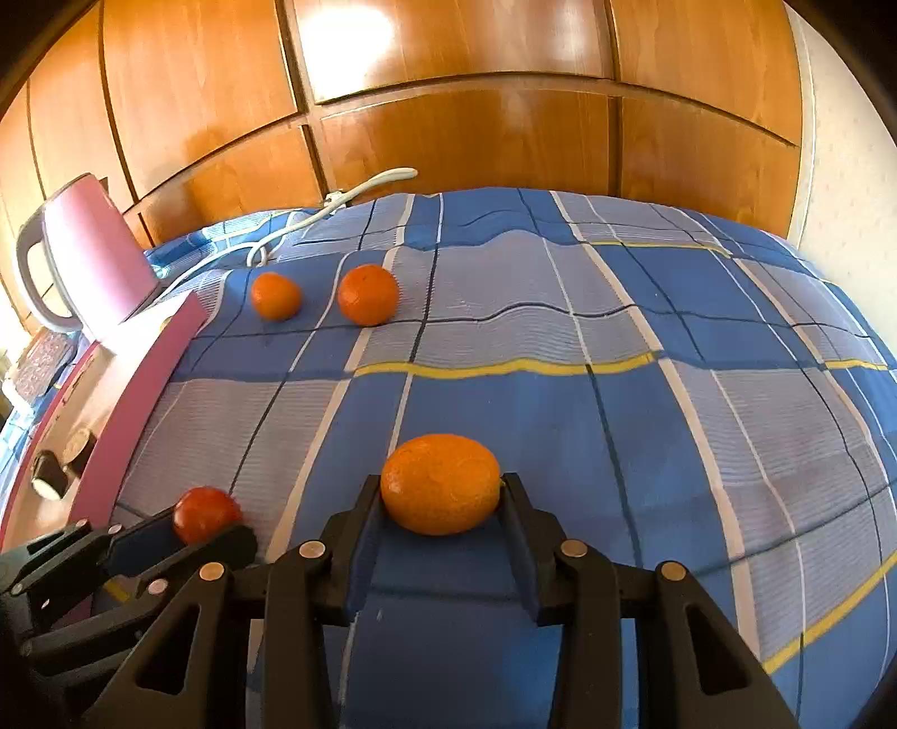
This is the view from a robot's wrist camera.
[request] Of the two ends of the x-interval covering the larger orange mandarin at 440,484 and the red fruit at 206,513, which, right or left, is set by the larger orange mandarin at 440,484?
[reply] right
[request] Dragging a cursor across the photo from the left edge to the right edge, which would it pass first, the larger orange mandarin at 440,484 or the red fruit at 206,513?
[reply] the red fruit
